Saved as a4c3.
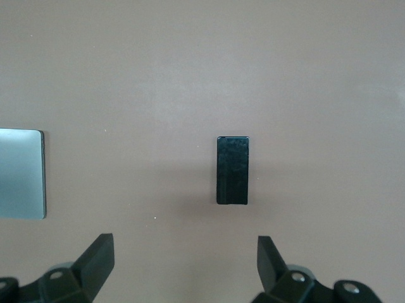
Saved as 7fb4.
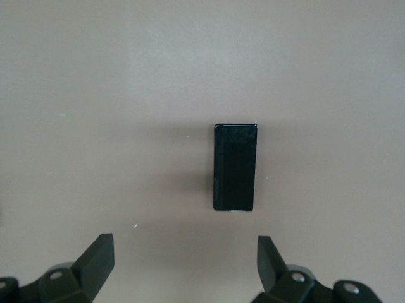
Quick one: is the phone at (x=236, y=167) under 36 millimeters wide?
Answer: No
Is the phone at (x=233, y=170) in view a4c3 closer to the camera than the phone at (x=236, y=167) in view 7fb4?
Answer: No
